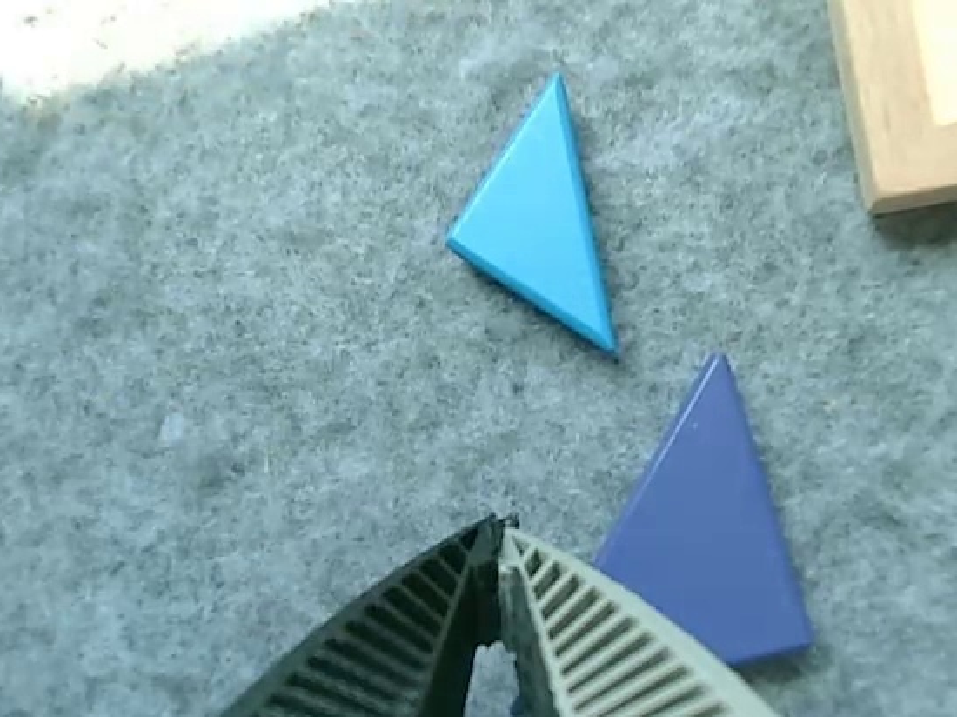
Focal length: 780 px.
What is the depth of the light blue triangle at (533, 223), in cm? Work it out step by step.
True span ≈ 2.4 cm
Edge pixels: (448, 240), (590, 213)
Apparent span = sqrt((590 - 448)^2 + (240 - 213)^2) = 145 px
Depth = focal length * true span / apparent span = 780 * 2.4 / 145 = 12.9 cm
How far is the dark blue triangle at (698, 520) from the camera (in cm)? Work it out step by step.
True span ≈ 2.7 cm
Edge pixels: (599, 552), (772, 497)
Apparent span = sqrt((772 - 599)^2 + (552 - 497)^2) = 182 px
Depth = focal length * true span / apparent span = 780 * 2.7 / 182 = 11.6 cm
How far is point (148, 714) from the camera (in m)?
0.147
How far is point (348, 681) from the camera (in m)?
0.089
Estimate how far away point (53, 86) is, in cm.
16.0
